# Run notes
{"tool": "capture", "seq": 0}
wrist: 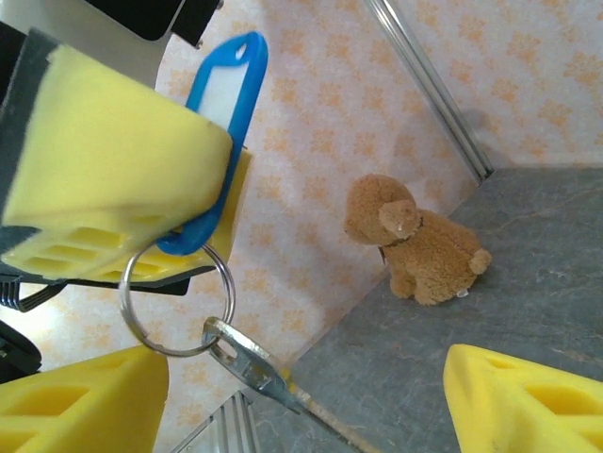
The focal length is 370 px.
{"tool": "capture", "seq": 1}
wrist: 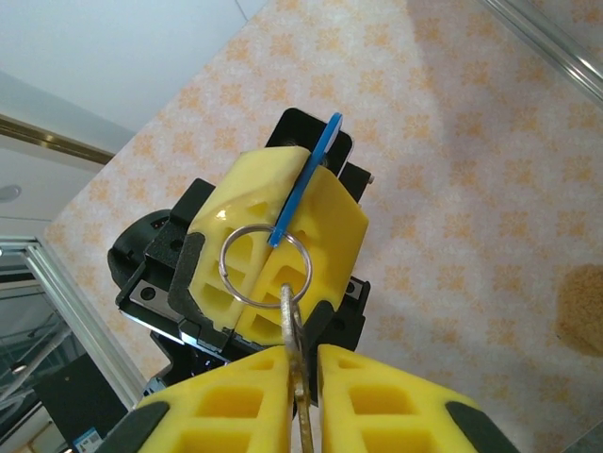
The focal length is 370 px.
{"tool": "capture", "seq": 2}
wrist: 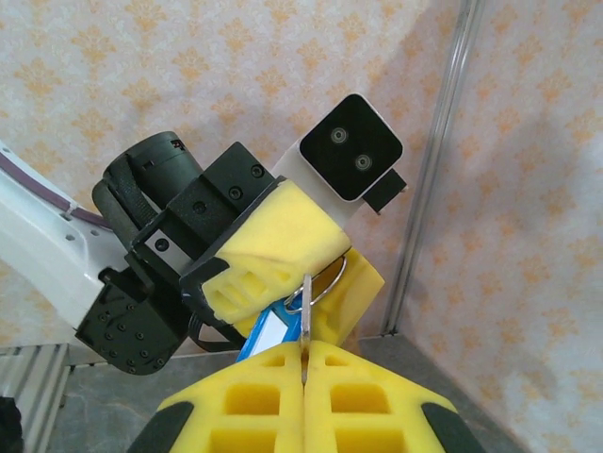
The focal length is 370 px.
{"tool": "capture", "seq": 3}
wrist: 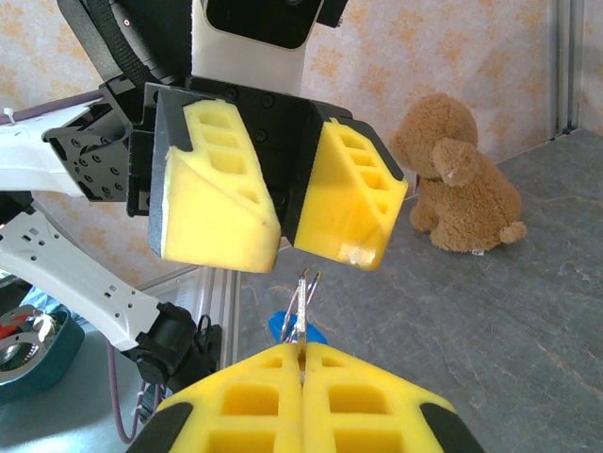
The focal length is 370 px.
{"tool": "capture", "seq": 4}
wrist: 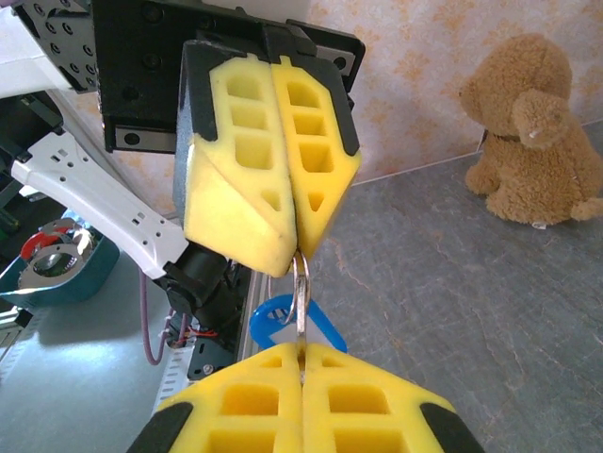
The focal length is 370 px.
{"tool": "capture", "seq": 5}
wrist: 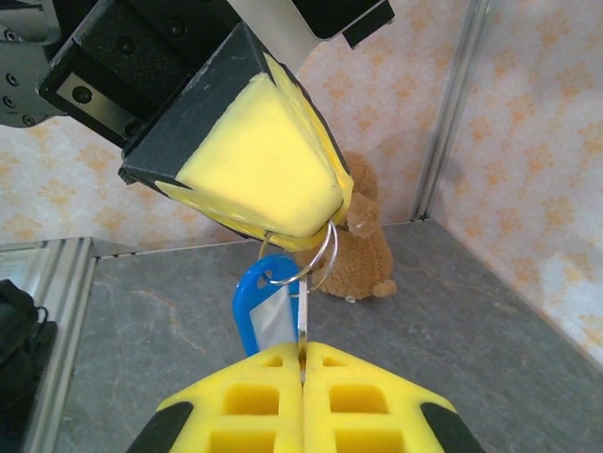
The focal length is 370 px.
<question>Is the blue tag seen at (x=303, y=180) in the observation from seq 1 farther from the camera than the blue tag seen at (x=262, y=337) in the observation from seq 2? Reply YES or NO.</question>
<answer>NO</answer>
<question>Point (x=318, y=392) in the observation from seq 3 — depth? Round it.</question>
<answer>7 centimeters</answer>
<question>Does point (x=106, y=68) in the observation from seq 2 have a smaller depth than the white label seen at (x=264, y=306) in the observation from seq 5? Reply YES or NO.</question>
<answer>NO</answer>
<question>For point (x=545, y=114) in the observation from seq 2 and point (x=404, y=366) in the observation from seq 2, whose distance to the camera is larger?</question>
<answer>point (x=404, y=366) in the observation from seq 2</answer>
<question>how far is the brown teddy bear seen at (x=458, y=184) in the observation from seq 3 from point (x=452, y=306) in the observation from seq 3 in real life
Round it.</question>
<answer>17 centimeters</answer>
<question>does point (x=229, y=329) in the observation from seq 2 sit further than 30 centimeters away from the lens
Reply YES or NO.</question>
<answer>NO</answer>
